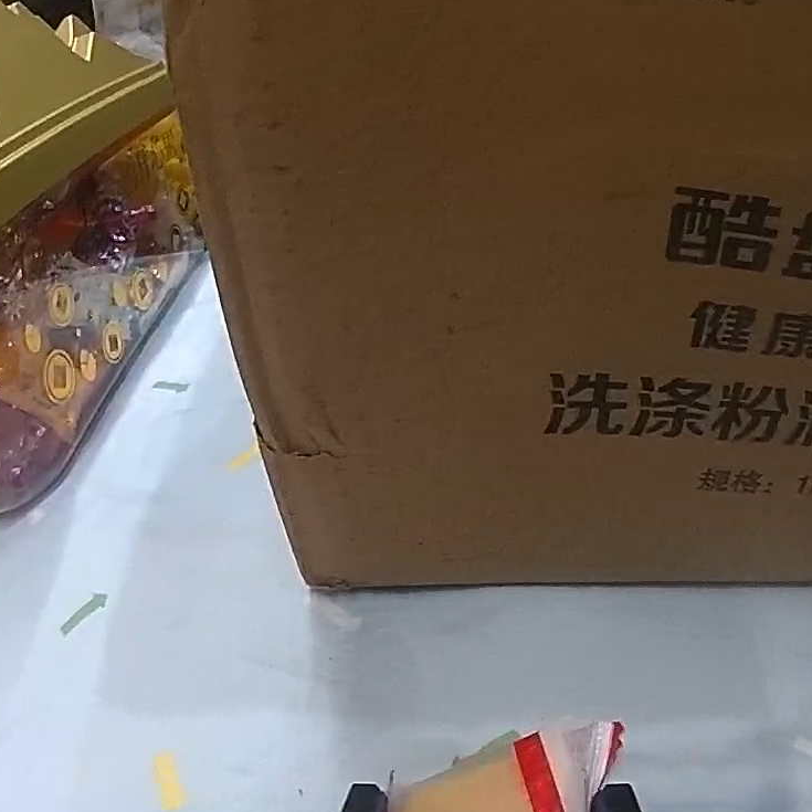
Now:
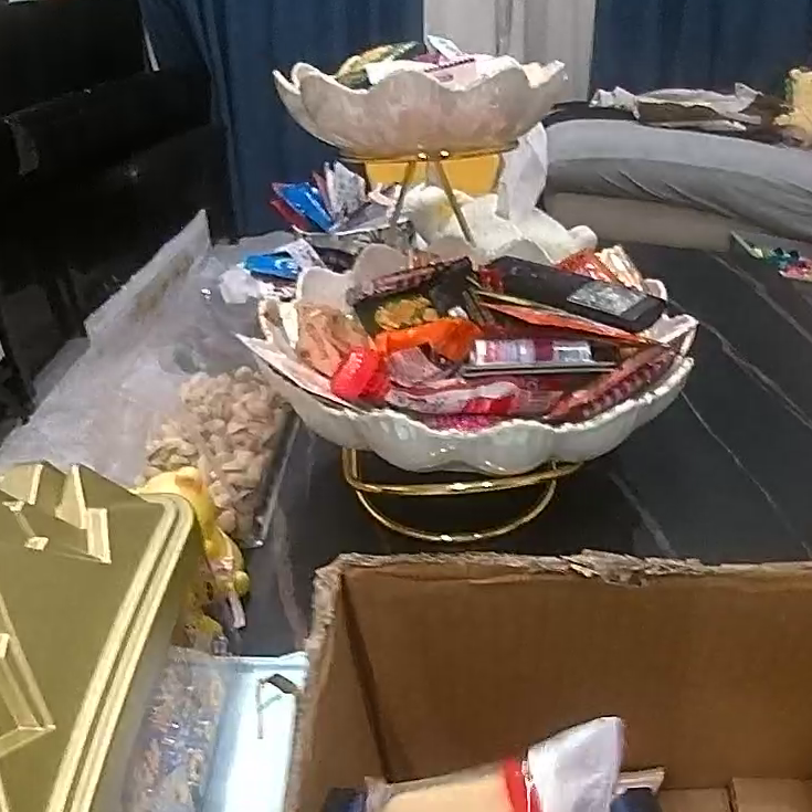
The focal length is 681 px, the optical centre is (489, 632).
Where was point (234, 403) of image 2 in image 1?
hidden
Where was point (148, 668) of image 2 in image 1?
[107, 125]
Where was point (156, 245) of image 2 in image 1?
hidden
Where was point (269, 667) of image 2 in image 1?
hidden
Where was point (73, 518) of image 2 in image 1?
[59, 41]
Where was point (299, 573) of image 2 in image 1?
hidden
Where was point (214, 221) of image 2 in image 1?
hidden
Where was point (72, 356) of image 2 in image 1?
hidden
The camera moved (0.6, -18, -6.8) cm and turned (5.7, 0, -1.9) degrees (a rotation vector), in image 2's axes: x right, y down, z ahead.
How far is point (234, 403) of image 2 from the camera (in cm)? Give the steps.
In image 1: hidden, so can't triangulate
Depth ≈ 48.7 cm
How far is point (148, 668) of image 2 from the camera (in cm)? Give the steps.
In image 1: (107, 125)
Lens distortion: too large to triangulate
Depth ≈ 24.4 cm
